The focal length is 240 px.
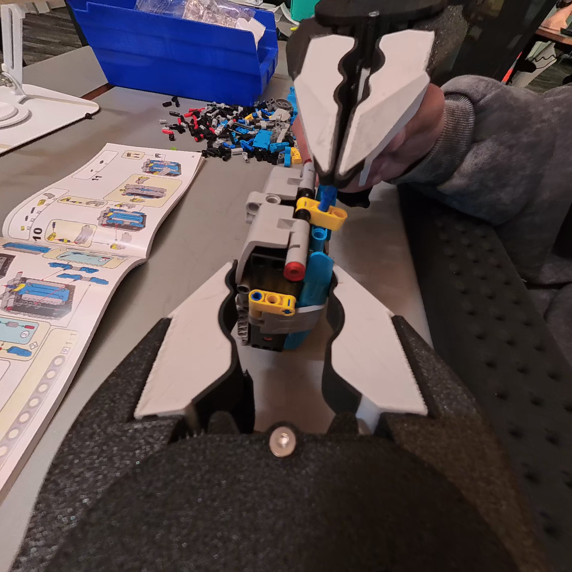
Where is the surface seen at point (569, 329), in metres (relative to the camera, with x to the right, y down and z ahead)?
(0.320, 0.049, 0.271)

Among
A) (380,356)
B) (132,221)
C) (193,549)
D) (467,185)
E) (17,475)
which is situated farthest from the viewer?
(467,185)

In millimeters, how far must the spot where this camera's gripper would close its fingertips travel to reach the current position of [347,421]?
107

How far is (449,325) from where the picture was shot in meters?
0.195

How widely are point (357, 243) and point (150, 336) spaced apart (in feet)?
0.753

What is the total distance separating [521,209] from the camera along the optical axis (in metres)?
0.274

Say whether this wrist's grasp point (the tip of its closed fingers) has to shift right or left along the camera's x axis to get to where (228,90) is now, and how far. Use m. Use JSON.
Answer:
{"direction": "left", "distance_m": 0.100}

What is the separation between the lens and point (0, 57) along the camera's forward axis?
2.045 meters

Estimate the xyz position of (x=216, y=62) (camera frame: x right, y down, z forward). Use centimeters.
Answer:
(-11.3, -36.2, 38.8)

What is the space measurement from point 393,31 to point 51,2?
5.700 m

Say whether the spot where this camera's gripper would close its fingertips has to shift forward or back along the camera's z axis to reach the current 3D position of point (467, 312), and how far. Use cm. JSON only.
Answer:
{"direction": "forward", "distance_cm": 4.6}

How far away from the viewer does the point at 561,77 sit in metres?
3.219

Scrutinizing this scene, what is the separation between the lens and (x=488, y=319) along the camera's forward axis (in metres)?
0.197

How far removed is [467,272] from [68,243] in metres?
0.369

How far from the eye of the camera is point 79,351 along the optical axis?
0.161 m

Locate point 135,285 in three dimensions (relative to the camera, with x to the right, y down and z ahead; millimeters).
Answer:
(-128, -1, 204)

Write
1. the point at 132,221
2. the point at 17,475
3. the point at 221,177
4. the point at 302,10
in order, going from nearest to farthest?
the point at 17,475, the point at 132,221, the point at 221,177, the point at 302,10

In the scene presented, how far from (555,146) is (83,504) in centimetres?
41.5

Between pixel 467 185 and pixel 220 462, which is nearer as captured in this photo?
pixel 220 462

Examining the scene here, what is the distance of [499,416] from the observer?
0.153 meters

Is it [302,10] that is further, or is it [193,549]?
[302,10]

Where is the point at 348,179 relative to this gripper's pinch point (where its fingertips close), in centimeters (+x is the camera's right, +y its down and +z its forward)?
(2.5, -2.8, -5.8)

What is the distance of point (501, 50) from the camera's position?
0.898 metres

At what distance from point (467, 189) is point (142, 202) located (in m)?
0.347

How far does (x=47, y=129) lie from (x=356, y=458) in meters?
0.498

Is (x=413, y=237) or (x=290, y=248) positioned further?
(x=413, y=237)

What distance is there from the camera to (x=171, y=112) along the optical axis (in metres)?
0.391
